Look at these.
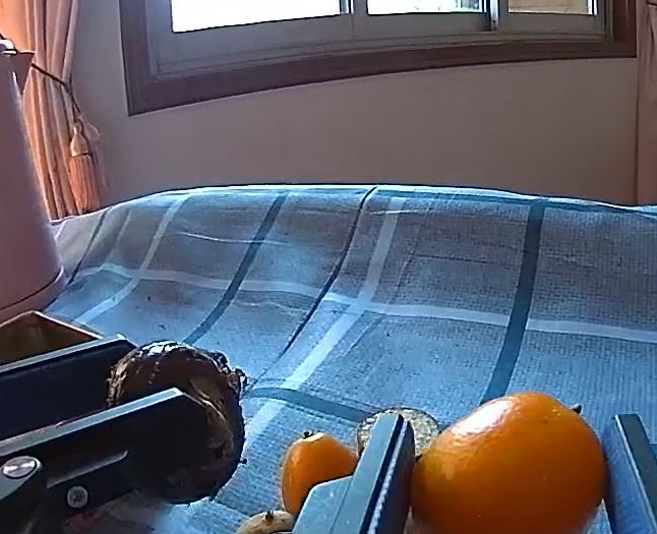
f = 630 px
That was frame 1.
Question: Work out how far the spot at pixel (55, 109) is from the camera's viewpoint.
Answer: ~104.8 centimetres

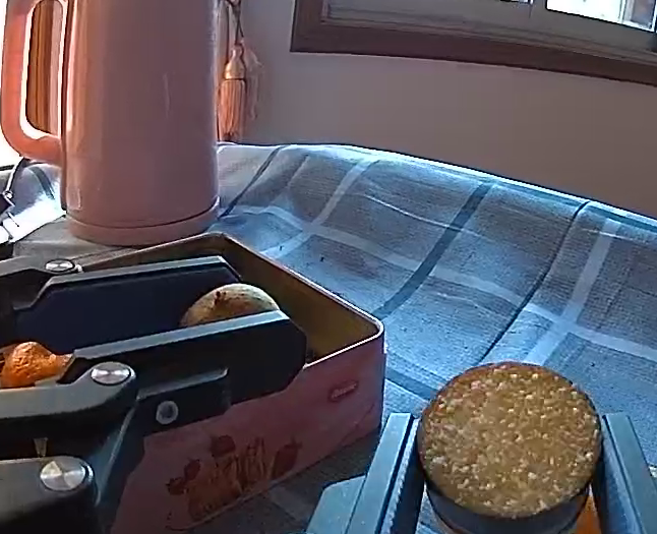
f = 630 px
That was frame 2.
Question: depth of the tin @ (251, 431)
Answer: ~22.8 centimetres

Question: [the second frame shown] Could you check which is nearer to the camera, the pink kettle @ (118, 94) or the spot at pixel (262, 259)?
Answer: The spot at pixel (262, 259)

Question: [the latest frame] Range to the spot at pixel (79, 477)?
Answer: ~8.2 centimetres

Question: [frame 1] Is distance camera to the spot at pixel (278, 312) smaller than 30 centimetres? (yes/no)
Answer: No

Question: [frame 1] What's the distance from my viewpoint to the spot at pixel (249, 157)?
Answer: ~138.8 centimetres

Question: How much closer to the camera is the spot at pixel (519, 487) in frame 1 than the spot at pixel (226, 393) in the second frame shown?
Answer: 2.3 centimetres

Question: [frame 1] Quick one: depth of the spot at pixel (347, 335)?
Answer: ~37.2 centimetres

